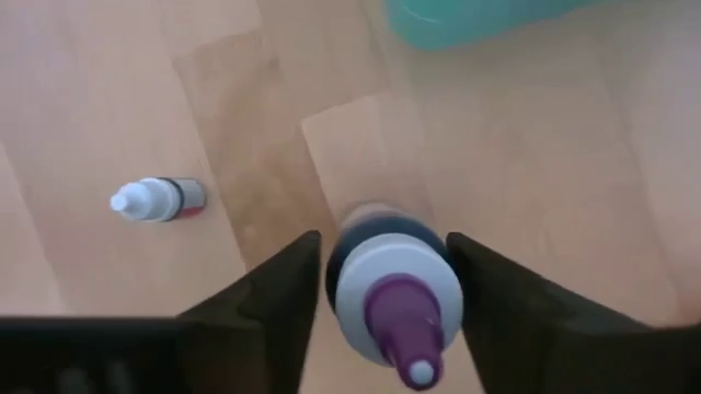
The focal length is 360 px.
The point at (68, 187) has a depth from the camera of 169 mm.
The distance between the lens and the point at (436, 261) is 72 mm.
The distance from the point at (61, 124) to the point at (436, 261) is 190 mm.
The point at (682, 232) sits 159 mm from the camera.
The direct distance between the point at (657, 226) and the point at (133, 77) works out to 254 mm.
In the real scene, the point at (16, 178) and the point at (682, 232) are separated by 314 mm, point to point.
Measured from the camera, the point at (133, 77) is 167 mm away.
